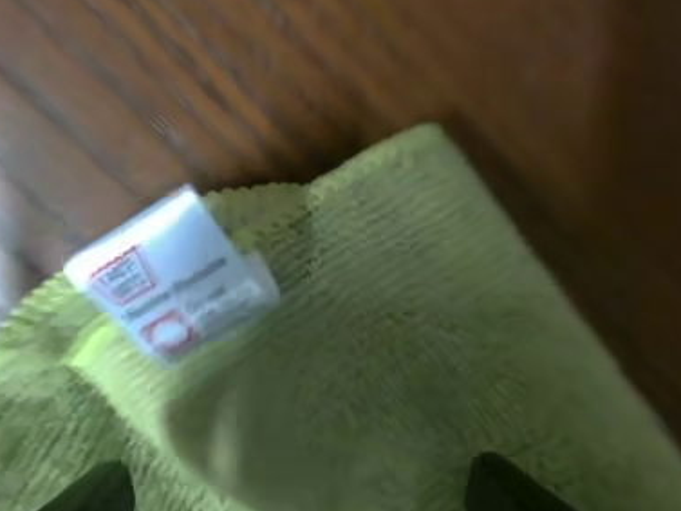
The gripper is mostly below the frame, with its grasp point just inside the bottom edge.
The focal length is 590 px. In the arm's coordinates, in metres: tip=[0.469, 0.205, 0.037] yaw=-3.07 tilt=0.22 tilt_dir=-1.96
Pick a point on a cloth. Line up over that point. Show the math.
Cloth: at (441, 381)
Spot straight below the gripper: (280, 460)
Gap right in the image ≈ 0.031 m
Gap up in the image ≈ 0.013 m
Image right, in the arm's axes = (cos(yaw), sin(yaw)) = (cos(-3.07), sin(-3.07)) = (-0.997, -0.072)
Image up, in the arm's axes = (-sin(yaw), cos(yaw)) = (0.072, -0.997)
Move = gap right × image right + gap up × image up = 0.031 × (-0.997, -0.072) + 0.013 × (0.072, -0.997) = (-0.030, -0.015) m
Goal = tip + move = (0.469, 0.205) + (-0.030, -0.015) = (0.439, 0.190) m
Distance to move = √((-0.030)² + (-0.015)²) = 0.034 m
Already lined up (within 0.02 m)? 0.034 ≥ 0.02, so no
